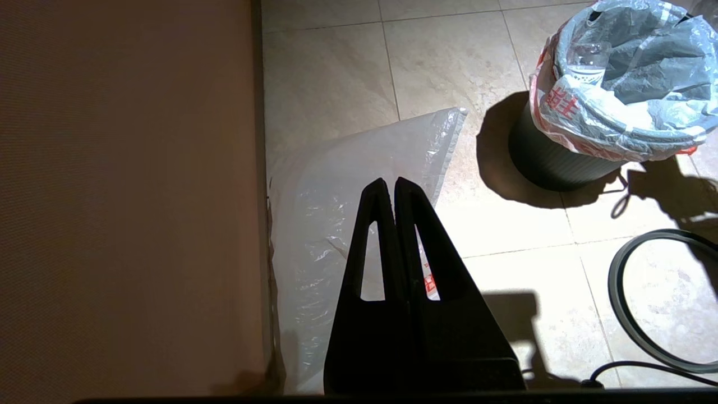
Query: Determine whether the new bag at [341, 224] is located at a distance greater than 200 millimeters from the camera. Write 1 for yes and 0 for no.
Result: 1
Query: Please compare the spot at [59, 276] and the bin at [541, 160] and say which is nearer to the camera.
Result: The spot at [59, 276] sits closer.
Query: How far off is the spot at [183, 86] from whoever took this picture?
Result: 388 millimeters from the camera.
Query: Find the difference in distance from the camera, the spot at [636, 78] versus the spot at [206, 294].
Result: It's 234 millimeters deeper.
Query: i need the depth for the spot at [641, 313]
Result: The spot at [641, 313] sits about 679 millimeters away.
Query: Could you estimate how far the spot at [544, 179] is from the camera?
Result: That's 735 millimeters.
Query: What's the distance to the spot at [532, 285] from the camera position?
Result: Looks like 700 millimeters.
